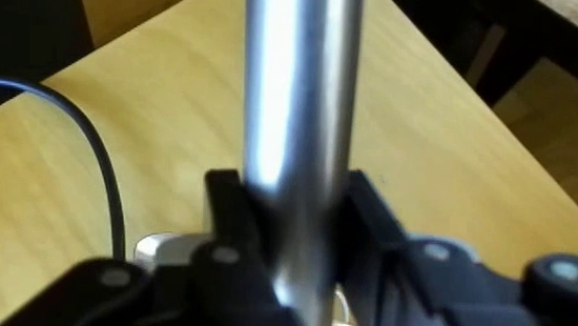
camera depth of the spot at x=65, y=238: 44.1cm
camera depth of the spot at x=212, y=282: 12.0cm
camera depth of the spot at x=89, y=151: 45.9cm
camera depth of the spot at x=125, y=222: 44.7cm
camera depth of the spot at x=483, y=246: 45.8cm
